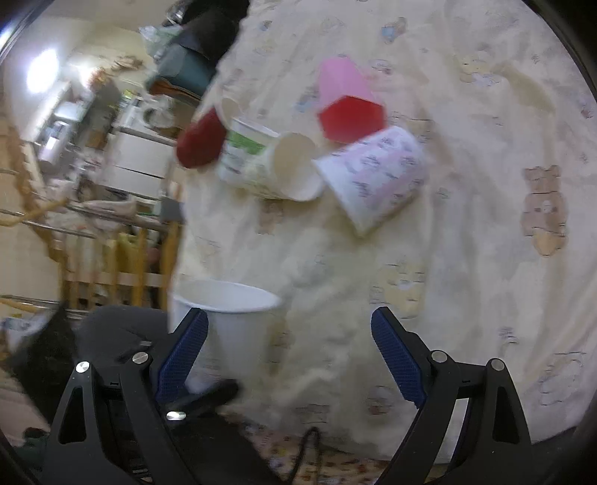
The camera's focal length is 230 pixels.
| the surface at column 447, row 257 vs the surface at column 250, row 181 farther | the surface at column 250, row 181 |
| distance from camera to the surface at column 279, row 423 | 205 mm |
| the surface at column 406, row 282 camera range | 158 mm |
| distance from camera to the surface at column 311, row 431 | 183 mm |
